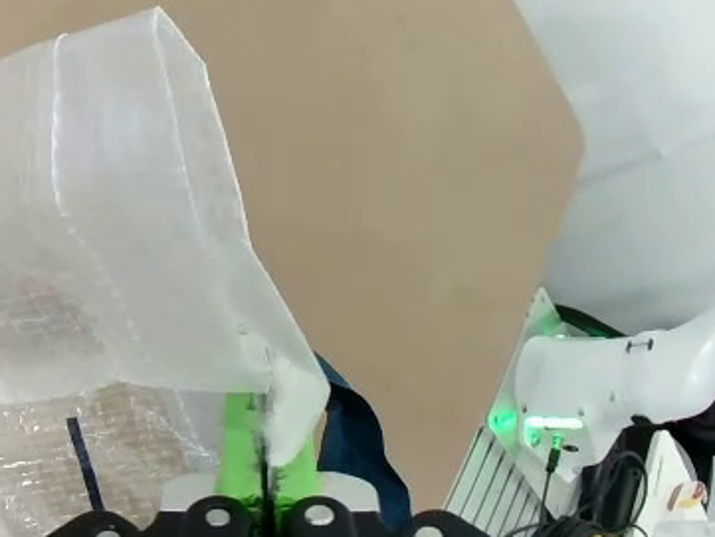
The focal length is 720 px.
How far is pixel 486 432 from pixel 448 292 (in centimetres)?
31.5

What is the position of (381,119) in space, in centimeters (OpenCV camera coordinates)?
(2.0, -11.8, 56.6)

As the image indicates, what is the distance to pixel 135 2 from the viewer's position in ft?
1.344

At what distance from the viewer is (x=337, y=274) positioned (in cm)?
50.3

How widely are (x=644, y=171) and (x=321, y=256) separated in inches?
40.67

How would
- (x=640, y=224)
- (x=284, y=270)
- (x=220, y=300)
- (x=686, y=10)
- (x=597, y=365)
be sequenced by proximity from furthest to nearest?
1. (x=640, y=224)
2. (x=686, y=10)
3. (x=597, y=365)
4. (x=284, y=270)
5. (x=220, y=300)

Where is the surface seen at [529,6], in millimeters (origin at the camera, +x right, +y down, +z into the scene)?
(323, -469, 1229)

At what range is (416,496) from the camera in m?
0.529

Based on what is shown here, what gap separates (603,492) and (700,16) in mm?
790

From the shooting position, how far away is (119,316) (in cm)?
15.2

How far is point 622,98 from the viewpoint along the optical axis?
125.8 cm

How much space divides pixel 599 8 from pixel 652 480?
2.603ft

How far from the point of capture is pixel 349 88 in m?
0.546

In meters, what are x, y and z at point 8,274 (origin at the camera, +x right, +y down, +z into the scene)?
(-0.084, 0.002, 0.159)

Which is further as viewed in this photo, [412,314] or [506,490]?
[506,490]

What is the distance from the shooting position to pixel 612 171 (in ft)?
4.445

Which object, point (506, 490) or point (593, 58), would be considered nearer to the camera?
point (506, 490)

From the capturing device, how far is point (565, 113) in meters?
0.839

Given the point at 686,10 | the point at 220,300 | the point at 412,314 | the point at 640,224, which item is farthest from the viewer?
the point at 640,224

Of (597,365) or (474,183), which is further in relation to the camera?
(597,365)

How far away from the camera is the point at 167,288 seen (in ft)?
0.475

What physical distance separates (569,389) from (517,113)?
0.331 metres

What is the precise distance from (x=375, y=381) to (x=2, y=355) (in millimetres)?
367
